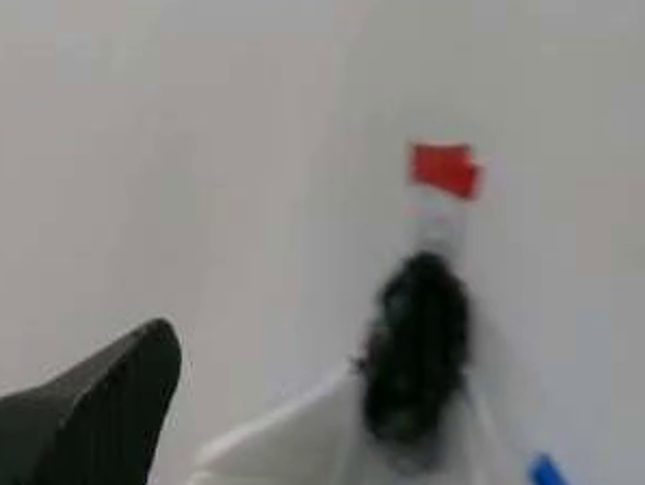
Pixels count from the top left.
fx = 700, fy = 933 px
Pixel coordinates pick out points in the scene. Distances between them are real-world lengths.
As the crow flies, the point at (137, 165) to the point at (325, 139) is 21.5 cm.
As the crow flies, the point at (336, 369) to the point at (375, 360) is 7.4 cm.
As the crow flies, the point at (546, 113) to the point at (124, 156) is 42.7 cm.
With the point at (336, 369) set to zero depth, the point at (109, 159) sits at 17.7 cm.
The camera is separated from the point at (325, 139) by 63.0 cm.
